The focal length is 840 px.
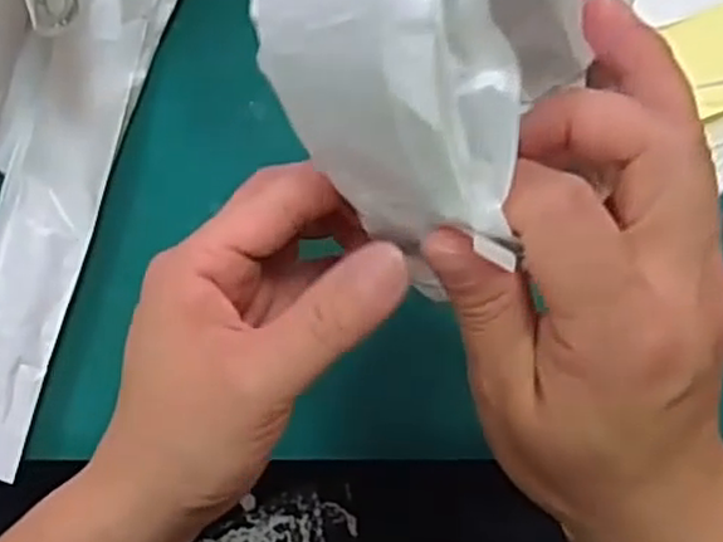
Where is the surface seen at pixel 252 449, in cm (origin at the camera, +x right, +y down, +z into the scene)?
(-3.1, 5.0, 23.3)

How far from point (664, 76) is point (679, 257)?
47 mm

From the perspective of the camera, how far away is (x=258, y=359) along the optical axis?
22.6 cm

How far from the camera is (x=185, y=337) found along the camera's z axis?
0.24 meters

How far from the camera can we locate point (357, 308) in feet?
0.75

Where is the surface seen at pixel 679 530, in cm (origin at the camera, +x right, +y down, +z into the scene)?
(8.7, 7.5, 26.1)

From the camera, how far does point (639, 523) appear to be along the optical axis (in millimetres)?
255

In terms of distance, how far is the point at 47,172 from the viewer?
0.36 metres

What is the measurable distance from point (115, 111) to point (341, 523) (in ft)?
0.82

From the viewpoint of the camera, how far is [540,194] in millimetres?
221

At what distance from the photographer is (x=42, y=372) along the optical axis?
0.35 m

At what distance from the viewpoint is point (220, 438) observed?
22.8cm

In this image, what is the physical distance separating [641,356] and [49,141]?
26.0 cm

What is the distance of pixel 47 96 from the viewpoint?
36.7 centimetres

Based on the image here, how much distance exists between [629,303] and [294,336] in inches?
3.17

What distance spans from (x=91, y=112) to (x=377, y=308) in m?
0.20

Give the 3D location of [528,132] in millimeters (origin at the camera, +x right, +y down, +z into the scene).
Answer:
(40, -35, 240)
